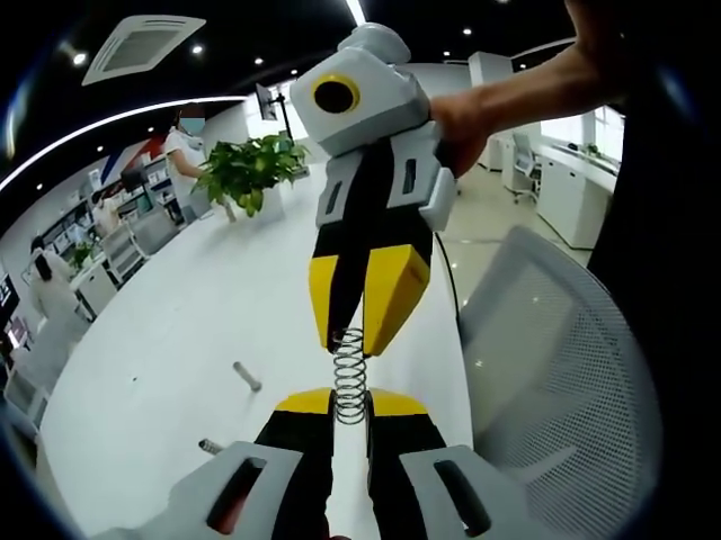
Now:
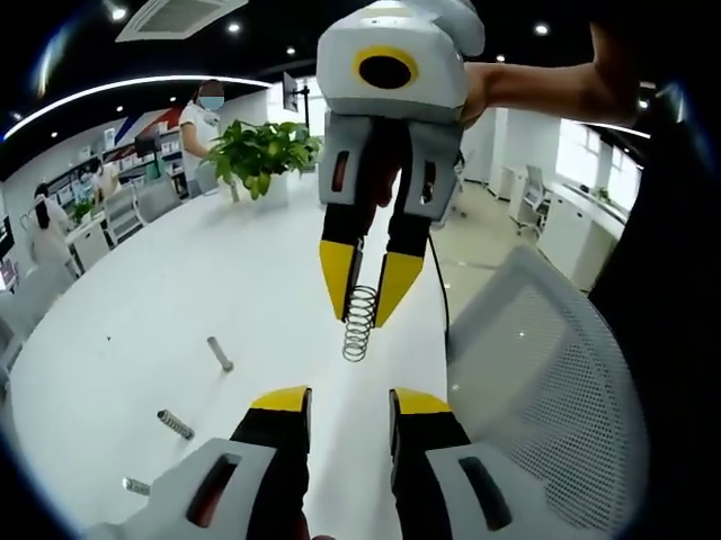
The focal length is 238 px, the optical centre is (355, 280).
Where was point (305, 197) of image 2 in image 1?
[301, 205]
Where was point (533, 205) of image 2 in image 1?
[525, 171]
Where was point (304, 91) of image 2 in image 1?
[279, 99]
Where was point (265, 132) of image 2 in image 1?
[249, 148]
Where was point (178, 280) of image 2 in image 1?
[191, 310]
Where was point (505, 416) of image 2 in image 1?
[525, 392]
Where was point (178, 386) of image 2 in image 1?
[211, 413]
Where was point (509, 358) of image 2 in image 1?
[522, 336]
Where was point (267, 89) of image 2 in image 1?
[243, 102]
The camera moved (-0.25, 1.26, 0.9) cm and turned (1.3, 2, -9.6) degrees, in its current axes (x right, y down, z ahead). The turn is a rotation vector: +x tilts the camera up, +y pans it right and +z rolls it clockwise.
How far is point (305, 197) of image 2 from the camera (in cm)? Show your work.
Same point in image 1: (301, 205)
Lens distortion: small
Without the rotation = (301, 205) rotated by (-1.3, -2, 9.6) degrees = (306, 202)
Disparity in y = 202 − 197 = 5 px, too small to triangulate
Depth ≈ 86.1 cm
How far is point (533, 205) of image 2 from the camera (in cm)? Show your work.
Same point in image 1: (525, 171)
Lens distortion: too large to triangulate
Depth ≈ 219.2 cm
